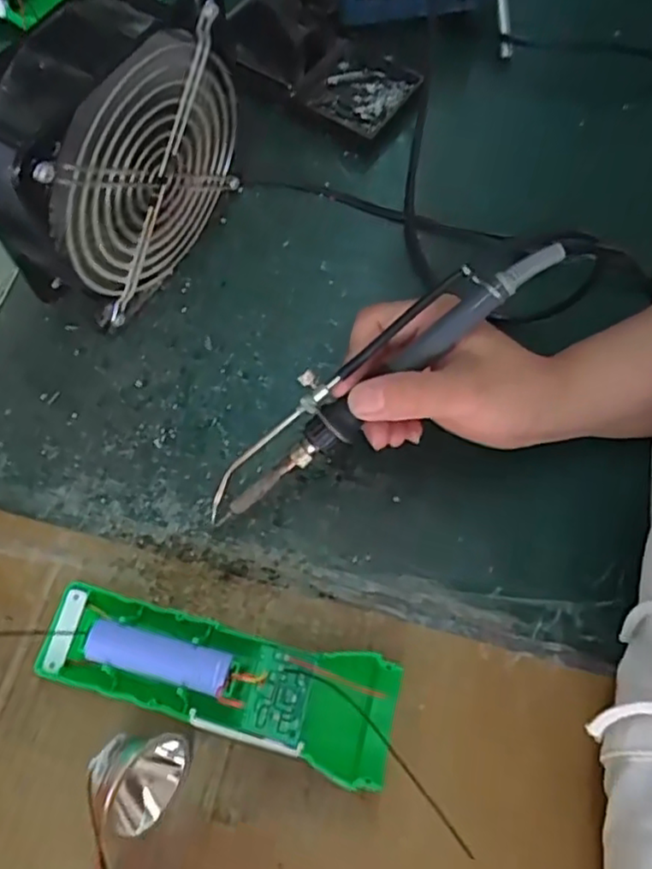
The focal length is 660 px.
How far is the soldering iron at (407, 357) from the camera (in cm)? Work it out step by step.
Edge pixels: (220, 524), (545, 246)
Physical size across the view ≈ 20.4 cm
Size in the image = √((545 − 220)² + (524 − 246)²) = 428 px
Distance from the camera = focal length × physical size / size in the image = 660 × 20.4 / 428 = 31.5 cm
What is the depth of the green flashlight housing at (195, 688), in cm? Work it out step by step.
Edge pixels: (57, 607), (391, 730)
Physical size across the view ≈ 16.1 cm
Size in the image = √((391 − 57)² + (730 − 607)²) = 356 px
Distance from the camera = focal length × physical size / size in the image = 660 × 16.1 / 356 = 29.8 cm
